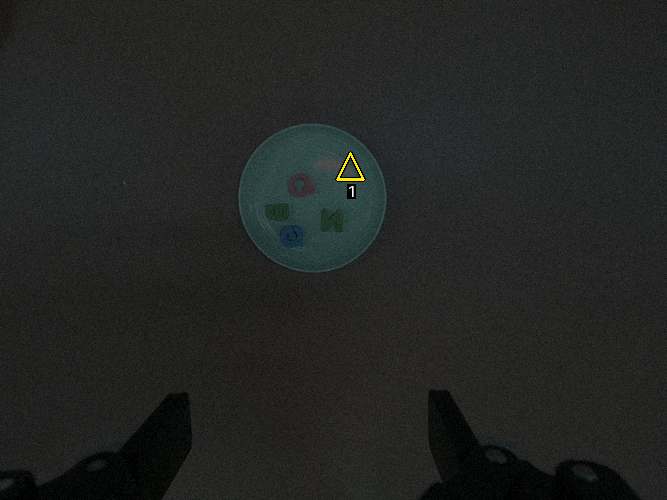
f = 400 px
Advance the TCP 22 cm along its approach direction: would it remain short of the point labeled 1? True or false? true
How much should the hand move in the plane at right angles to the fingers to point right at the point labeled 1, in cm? 3.4 cm to the right, then 13.0 cm up
